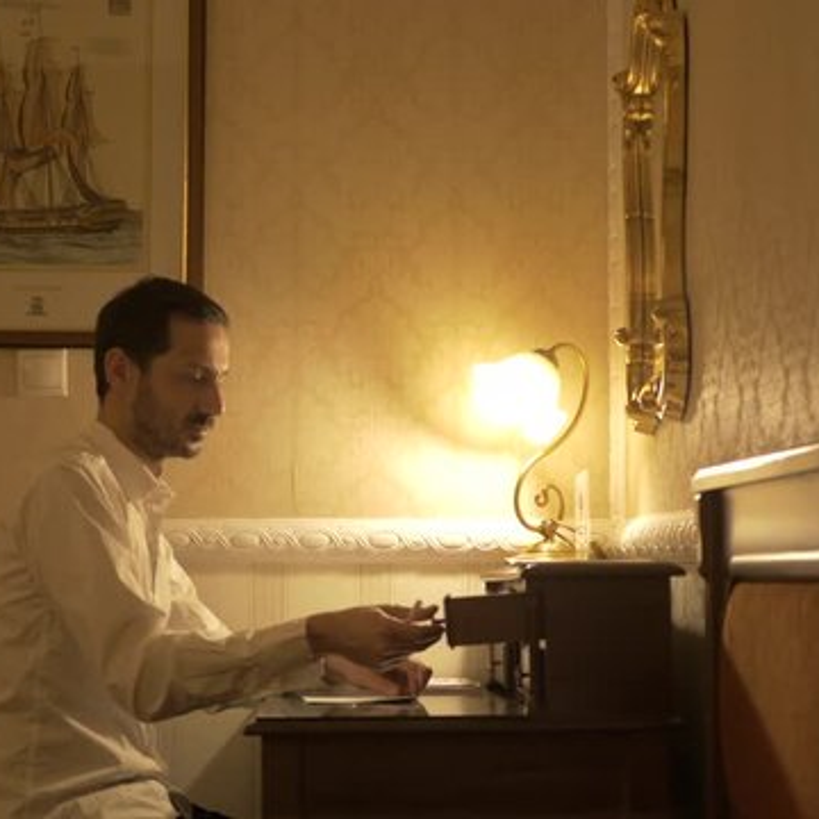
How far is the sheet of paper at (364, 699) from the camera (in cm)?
299.5
